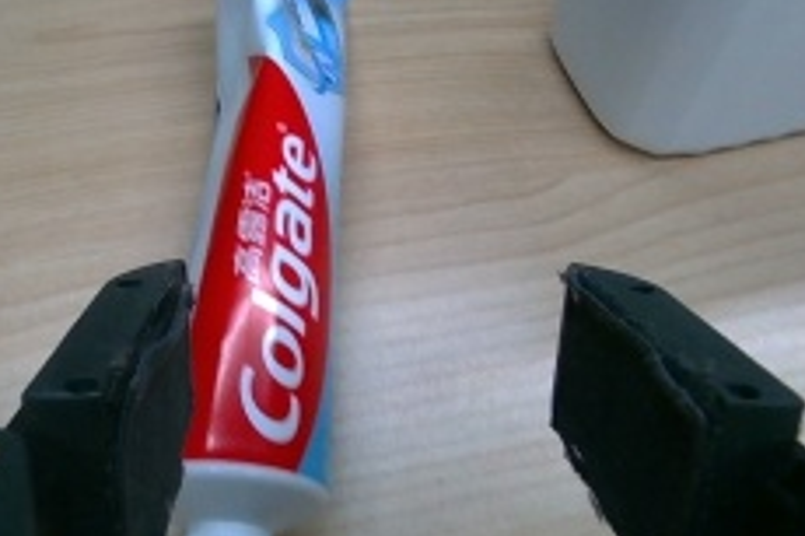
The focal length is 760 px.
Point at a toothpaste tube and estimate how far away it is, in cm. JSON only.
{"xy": [257, 481], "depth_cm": 13.6}
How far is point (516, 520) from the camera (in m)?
0.164
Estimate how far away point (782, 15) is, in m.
0.169
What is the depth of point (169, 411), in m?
0.090
